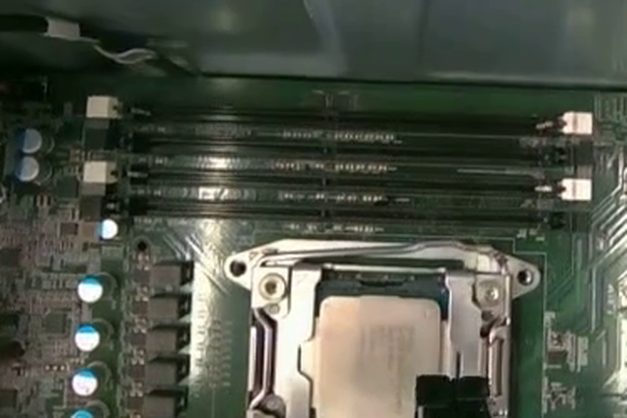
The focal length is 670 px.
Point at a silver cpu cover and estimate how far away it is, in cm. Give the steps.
Position in the image: (355, 318)
Endpoints: (249, 351), (508, 354)
Apparent size = √((508 − 249)² + (354 − 351)²) = 259 px
Real size ≈ 8.2 cm
Distance = focal length × real size ÷ apparent size = 670 × 8.2 ÷ 259 = 21.2 cm
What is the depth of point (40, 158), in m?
0.21
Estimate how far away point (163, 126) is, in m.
0.22
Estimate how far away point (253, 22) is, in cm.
16.3
